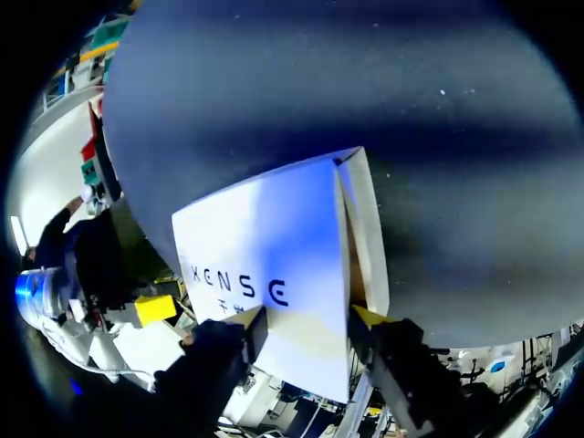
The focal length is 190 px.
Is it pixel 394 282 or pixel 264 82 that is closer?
pixel 264 82

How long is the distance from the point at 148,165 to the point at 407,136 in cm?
34.7

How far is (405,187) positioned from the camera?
0.325 ft

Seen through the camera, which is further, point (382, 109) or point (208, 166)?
point (208, 166)

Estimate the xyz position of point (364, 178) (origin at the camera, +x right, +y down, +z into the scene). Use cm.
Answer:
(3.2, -2.9, 9.6)

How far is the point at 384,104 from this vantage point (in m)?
0.077

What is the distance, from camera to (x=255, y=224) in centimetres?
10.1

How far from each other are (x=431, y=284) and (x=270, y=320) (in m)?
0.129

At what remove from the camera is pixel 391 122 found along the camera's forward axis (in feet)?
0.266

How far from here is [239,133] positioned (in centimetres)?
12.5

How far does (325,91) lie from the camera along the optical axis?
0.279 feet

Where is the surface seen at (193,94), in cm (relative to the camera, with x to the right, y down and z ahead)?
(-9.9, -12.4, 11.5)

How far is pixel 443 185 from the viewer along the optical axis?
87mm

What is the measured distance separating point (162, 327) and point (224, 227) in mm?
3623

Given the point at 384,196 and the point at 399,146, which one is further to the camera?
the point at 384,196

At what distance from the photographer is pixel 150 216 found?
1.157 feet

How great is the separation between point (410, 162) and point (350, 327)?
96 mm

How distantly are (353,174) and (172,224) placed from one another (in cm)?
34.4

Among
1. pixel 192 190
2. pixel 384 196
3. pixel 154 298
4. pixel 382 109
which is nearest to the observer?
pixel 382 109

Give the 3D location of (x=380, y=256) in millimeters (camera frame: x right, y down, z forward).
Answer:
(48, 15, 116)

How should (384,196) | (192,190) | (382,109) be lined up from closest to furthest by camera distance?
1. (382,109)
2. (384,196)
3. (192,190)

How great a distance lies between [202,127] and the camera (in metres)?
0.135

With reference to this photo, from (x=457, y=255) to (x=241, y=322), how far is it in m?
0.146
